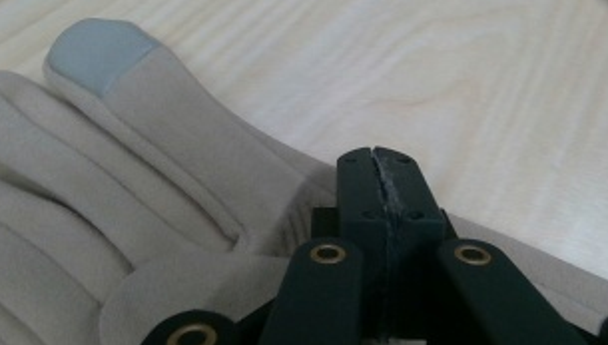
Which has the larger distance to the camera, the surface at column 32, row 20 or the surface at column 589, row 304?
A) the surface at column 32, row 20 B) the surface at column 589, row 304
A
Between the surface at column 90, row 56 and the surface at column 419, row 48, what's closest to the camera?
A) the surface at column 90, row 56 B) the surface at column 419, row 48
A
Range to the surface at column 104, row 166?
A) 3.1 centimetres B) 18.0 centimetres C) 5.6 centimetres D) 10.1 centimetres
D
